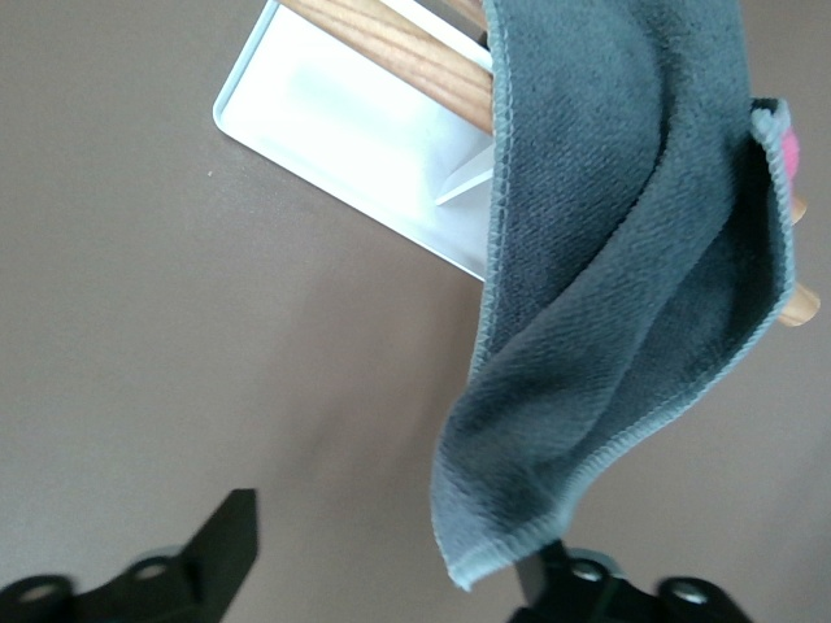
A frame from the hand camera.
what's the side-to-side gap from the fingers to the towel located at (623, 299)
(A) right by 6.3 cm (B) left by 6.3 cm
A

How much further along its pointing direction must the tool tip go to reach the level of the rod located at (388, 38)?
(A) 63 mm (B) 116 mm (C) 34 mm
C

